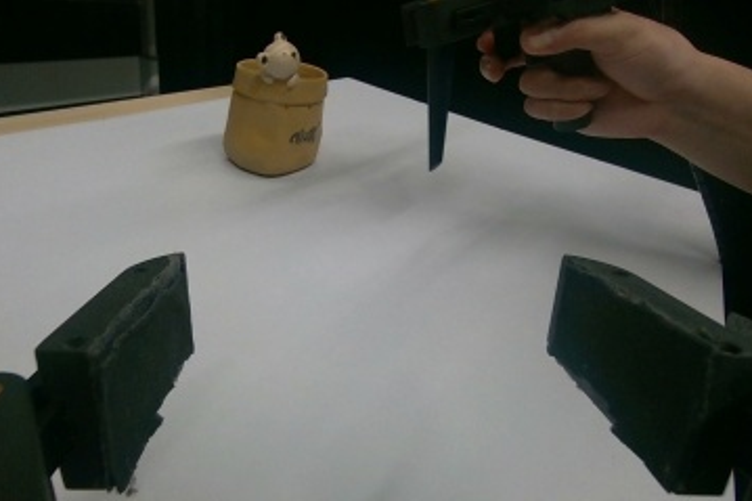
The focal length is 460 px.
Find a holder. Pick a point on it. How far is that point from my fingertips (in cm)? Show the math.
Where the fingertips would meet: pixel (369, 279), depth ≈ 11.4 cm
Holder: pixel (275, 118), depth ≈ 34.7 cm
Forward = object depth - fingertip depth = 34.7 - 11.4 = 23.3 cm
Right of the fingertips ≈ -5.2 cm
Down from the fingertips ≈ -10.8 cm
Distance = sqrt(forward^2 + right^2 + down^2) = sqrt(23.3^2 + (-5.2)^2 + (-10.8)^2) = 26.2 cm
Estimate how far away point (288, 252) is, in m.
0.290
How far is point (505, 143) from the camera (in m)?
0.542
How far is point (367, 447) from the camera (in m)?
0.185
